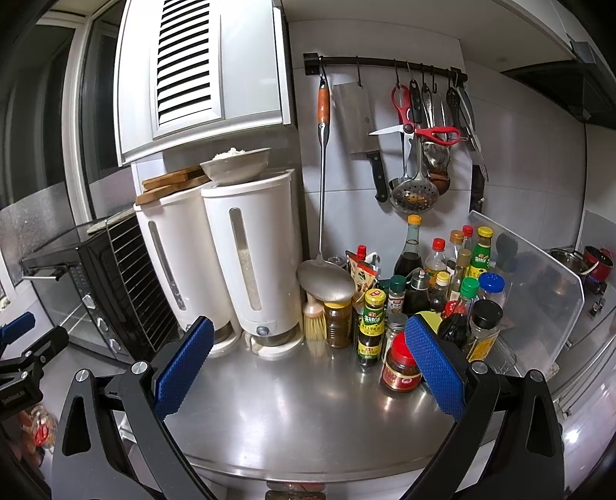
(1) The red-lidded jar at (400,369) — depth?
Solution: approx. 358 millimetres
(2) does the spot at pixel (244,394) exceed 300 millimetres in distance from the camera
Return a boolean.
Solution: true
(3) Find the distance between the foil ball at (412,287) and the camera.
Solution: The camera can't see the foil ball from here.
(4) Give the pixel coordinates of a ladle.
Solution: (325,284)
